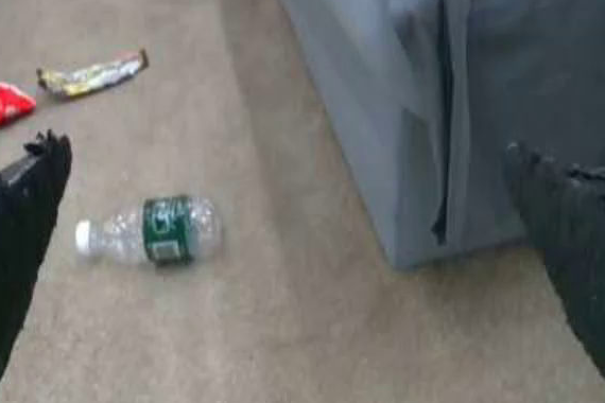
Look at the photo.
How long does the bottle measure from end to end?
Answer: The length of the bottle is about 181 mm.
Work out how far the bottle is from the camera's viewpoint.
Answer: The photo places the bottle at a depth of 614 mm.
